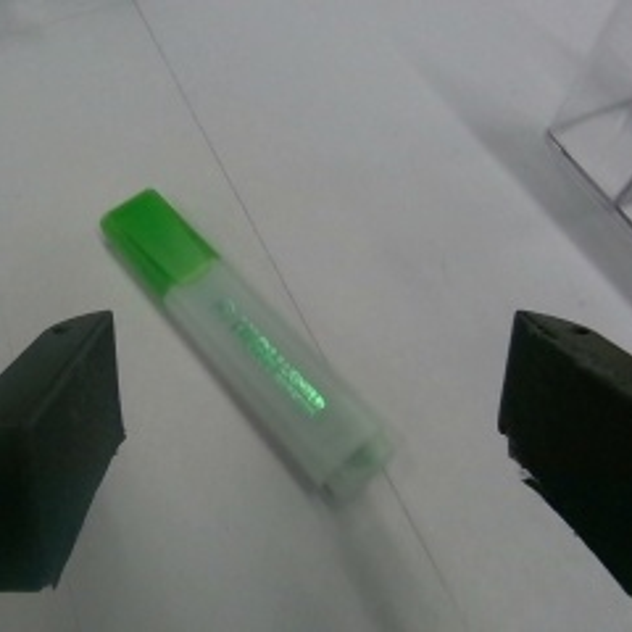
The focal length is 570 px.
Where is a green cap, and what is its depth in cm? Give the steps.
Pixel: (169, 256)
Opposite edges: (132, 266), (181, 217)
Size in the image = sqrt((181 - 132)**2 + (266 - 217)**2) = 69 px
True size ~ 2.2 cm
Depth = focal length * true size / size in the image = 570 * 2.2 / 69 = 18.2 cm
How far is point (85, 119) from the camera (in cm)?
23.1
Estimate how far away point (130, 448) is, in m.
0.166
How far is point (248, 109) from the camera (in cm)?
23.1
